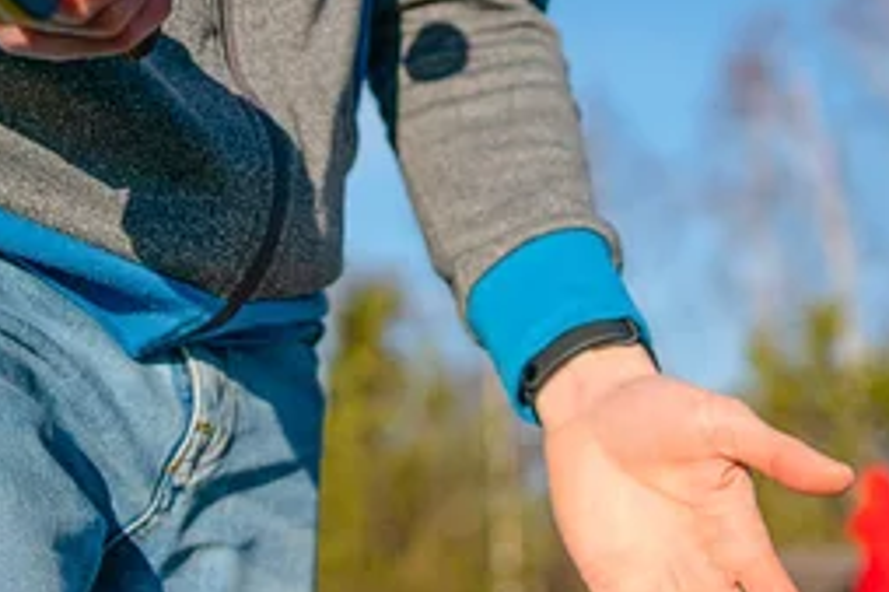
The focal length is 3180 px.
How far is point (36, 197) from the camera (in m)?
1.418
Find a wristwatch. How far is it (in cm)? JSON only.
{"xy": [572, 352], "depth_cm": 153.5}
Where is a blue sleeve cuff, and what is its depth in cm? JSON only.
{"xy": [547, 299], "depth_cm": 156.9}
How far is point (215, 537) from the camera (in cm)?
150.5
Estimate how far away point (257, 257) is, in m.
1.492
